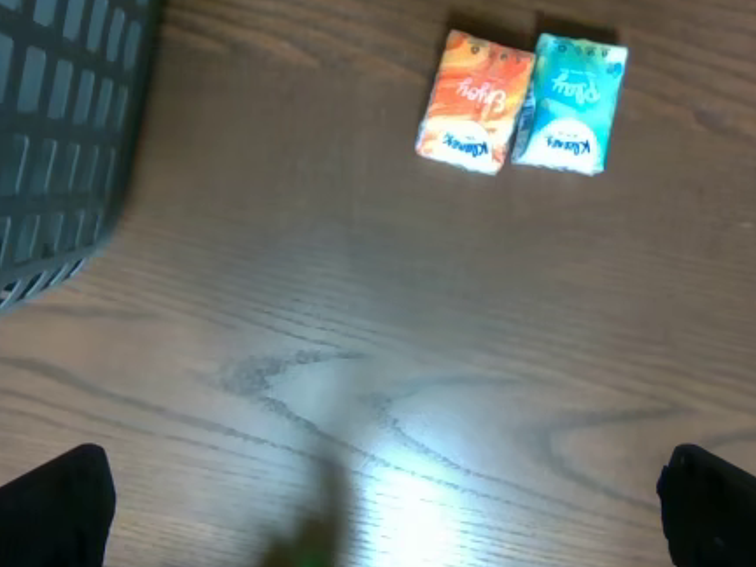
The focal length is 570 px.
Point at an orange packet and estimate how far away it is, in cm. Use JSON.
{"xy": [478, 91], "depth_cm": 33.1}
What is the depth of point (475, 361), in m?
0.384
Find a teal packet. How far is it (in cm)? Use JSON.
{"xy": [569, 109], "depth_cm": 32.5}
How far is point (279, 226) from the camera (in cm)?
37.9
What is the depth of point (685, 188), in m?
0.362
